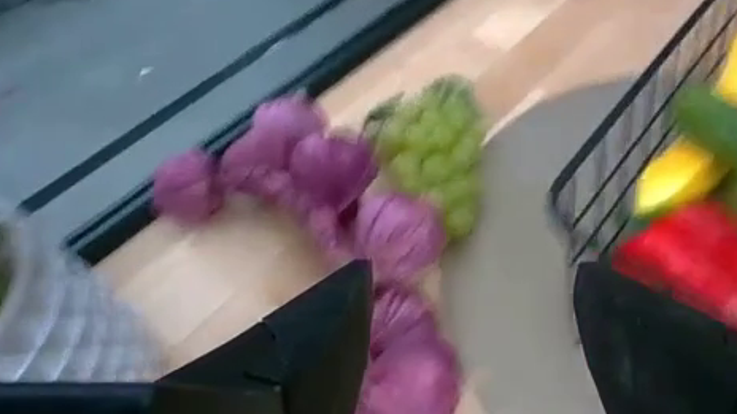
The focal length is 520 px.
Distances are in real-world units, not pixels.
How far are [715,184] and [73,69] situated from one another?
7.994ft

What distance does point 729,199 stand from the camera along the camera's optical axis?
261 millimetres

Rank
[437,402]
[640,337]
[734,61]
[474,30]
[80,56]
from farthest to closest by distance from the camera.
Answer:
1. [80,56]
2. [474,30]
3. [734,61]
4. [437,402]
5. [640,337]

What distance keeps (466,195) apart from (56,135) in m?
2.00

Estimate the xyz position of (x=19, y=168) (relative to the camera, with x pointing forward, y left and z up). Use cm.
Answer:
(186.6, 117.2, 12.9)

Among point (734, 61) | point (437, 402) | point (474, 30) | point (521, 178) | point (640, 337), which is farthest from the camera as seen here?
point (474, 30)

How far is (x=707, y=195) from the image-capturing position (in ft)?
0.88

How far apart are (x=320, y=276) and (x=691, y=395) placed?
29.7cm

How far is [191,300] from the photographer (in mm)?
355

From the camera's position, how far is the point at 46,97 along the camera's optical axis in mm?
2102

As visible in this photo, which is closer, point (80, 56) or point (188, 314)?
point (188, 314)

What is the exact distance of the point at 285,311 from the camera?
84 mm

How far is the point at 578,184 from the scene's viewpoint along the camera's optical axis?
351 millimetres

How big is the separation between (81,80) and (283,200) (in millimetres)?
2168

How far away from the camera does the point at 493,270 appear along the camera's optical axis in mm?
326

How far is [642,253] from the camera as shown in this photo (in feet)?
0.80

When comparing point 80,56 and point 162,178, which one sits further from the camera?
point 80,56

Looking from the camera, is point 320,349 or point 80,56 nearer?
point 320,349

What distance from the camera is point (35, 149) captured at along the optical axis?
1915 mm

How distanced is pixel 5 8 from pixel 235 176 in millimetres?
2893

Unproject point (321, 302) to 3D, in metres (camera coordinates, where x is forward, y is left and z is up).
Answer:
(0.087, 0.007, -0.016)

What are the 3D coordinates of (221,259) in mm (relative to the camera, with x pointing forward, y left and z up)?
(373, 101, -37)

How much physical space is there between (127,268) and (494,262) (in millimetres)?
255
